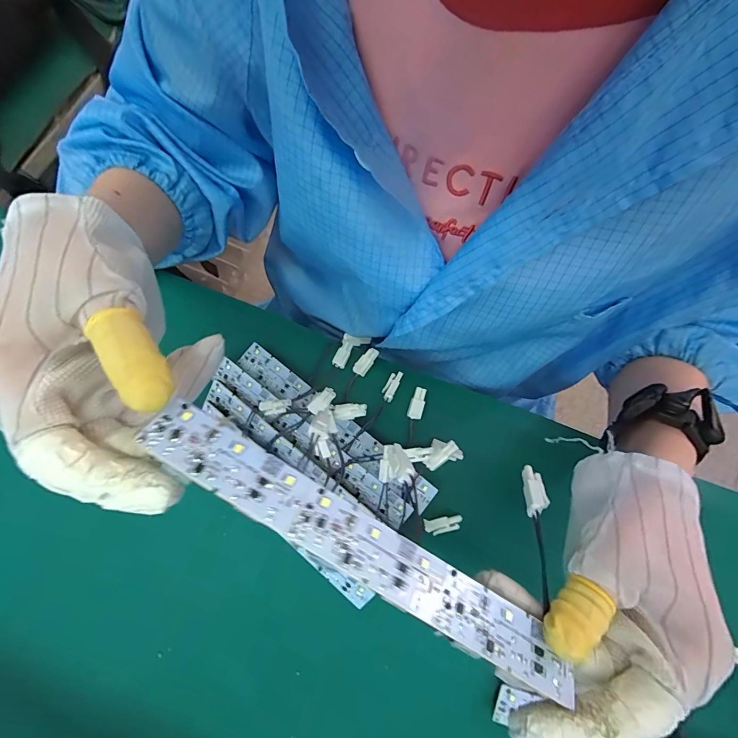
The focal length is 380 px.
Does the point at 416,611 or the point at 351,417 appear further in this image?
the point at 351,417

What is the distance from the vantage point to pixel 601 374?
34.2cm

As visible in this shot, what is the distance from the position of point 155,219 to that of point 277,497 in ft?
0.840

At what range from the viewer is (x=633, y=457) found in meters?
0.201

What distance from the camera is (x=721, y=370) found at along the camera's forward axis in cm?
28.8

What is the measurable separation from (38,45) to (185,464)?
1.847ft

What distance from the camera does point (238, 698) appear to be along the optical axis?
41.5 cm

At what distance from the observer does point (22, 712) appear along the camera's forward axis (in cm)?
37.3

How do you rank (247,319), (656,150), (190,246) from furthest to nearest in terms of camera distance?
(247,319)
(190,246)
(656,150)

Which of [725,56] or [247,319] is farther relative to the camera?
[247,319]

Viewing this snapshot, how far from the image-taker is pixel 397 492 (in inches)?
11.66

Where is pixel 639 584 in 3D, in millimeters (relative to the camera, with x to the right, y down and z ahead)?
(115, 92, 162)

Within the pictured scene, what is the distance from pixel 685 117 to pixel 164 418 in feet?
0.756

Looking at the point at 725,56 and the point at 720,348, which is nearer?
the point at 725,56

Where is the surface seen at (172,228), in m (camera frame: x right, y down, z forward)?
(-0.156, -0.111, 0.301)

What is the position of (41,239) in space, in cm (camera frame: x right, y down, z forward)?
(-13.4, -5.3, 15.6)

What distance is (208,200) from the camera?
1.051ft

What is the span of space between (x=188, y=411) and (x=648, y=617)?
0.697 ft

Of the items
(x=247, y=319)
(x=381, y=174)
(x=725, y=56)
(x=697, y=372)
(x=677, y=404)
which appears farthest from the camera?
(x=247, y=319)

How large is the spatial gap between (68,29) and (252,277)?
447 millimetres

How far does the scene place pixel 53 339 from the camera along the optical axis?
0.146 m

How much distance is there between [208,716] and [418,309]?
19.20 inches

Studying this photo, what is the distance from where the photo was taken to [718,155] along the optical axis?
148mm
